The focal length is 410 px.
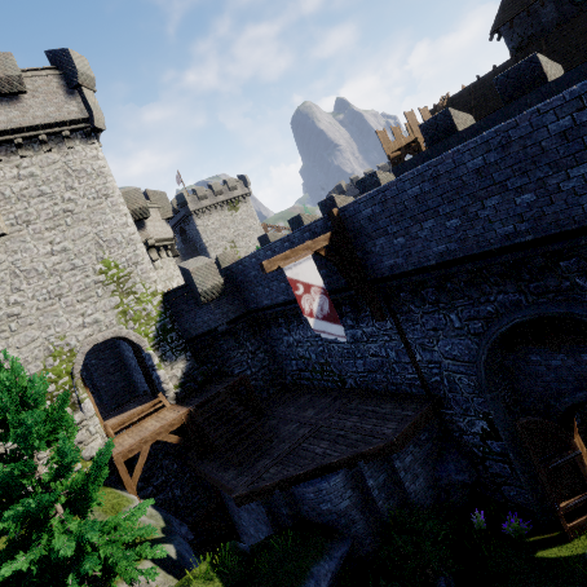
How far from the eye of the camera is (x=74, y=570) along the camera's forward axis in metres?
10.1

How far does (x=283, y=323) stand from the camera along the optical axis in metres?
20.2

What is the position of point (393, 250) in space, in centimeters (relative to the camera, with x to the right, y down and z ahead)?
(302, -135, 1234)

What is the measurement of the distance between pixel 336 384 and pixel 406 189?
10292mm

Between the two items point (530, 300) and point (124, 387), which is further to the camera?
point (124, 387)

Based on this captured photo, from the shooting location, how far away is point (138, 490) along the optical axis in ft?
59.9

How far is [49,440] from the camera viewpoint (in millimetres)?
11519

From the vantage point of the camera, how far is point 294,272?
12.0 meters

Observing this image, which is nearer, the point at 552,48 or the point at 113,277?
the point at 113,277

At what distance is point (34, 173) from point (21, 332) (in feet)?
23.3

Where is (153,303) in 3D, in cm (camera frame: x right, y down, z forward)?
(-682, 38, 2034)

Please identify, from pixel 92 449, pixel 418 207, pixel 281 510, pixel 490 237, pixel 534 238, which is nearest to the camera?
pixel 534 238

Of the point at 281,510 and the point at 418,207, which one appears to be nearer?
the point at 418,207

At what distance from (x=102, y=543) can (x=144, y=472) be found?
7779 millimetres

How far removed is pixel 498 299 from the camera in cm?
1096

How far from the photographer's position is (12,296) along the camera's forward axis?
57.1ft

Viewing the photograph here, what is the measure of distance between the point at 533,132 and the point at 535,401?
8085 millimetres

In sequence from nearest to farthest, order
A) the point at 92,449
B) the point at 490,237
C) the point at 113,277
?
the point at 490,237, the point at 92,449, the point at 113,277

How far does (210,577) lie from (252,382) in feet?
34.5

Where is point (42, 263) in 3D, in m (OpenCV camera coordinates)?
(-11.01, -1.41, 18.08)

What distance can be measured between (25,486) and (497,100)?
36360mm

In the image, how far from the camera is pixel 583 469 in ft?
39.6

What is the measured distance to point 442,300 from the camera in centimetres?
1212
